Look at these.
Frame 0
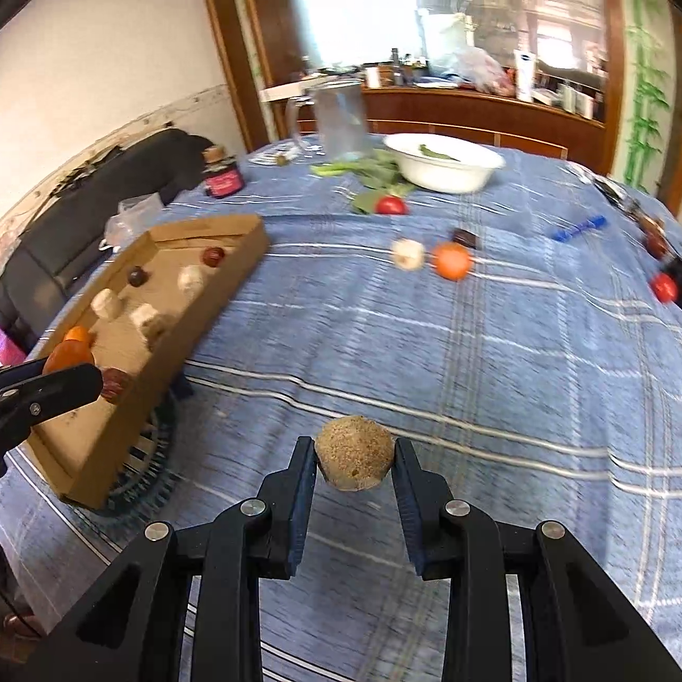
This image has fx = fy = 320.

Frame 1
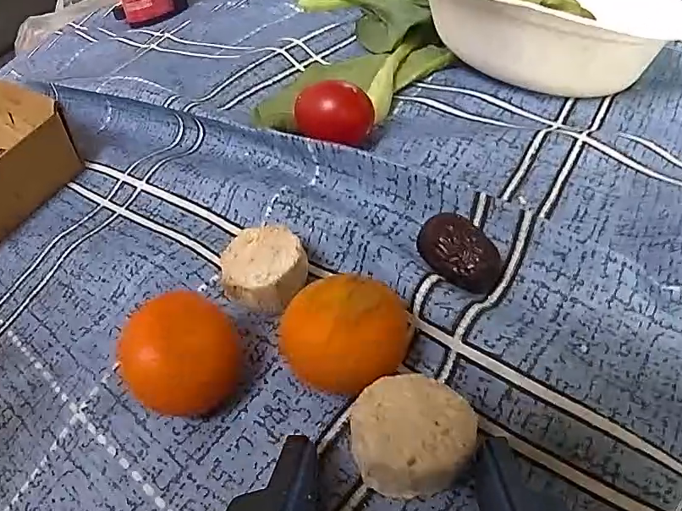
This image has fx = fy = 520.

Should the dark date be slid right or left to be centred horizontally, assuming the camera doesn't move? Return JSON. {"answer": "left"}
